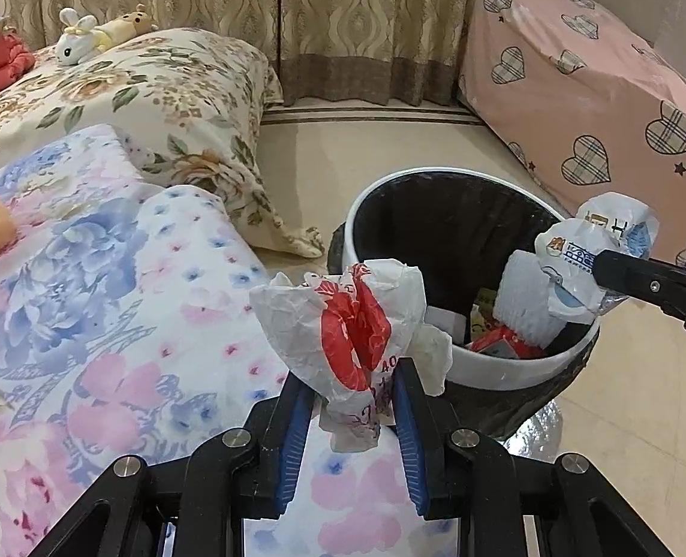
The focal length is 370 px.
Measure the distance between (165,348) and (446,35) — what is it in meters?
1.951

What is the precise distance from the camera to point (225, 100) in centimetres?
75.2

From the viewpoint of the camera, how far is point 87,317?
222 mm

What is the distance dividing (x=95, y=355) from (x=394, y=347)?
20.6 cm

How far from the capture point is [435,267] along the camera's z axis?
14.56 inches

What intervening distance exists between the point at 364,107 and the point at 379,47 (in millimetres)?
321

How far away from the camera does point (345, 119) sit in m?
1.589

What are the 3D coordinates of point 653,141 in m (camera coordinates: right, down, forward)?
(0.960, -0.426, 0.785)

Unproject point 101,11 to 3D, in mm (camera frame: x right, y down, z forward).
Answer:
(-1137, -1244, 1108)

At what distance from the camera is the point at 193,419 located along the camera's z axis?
0.604 ft

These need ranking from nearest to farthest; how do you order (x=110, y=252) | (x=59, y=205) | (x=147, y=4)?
(x=110, y=252) → (x=59, y=205) → (x=147, y=4)

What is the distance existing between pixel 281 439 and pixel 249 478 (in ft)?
0.040

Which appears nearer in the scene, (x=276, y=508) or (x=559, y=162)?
(x=276, y=508)

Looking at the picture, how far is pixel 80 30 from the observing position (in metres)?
0.694

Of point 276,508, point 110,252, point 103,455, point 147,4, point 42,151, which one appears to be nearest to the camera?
point 276,508

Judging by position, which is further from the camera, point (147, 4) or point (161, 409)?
point (147, 4)

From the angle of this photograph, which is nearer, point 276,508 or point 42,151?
point 276,508

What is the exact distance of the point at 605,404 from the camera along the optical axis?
696 millimetres

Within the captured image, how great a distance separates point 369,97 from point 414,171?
1664 mm

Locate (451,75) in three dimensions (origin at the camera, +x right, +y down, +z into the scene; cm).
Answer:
(57.4, -107.9, 169.5)

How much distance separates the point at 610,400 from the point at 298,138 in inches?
55.65

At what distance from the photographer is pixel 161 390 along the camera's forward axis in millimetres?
194

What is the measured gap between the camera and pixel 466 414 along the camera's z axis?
0.682ft
